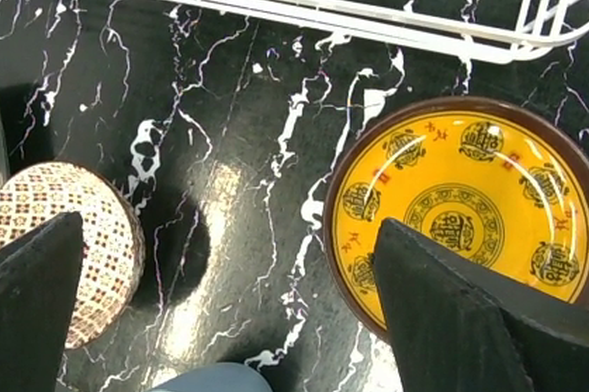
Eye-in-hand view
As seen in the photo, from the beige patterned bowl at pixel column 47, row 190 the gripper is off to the right.
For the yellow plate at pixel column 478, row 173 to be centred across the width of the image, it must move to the left.
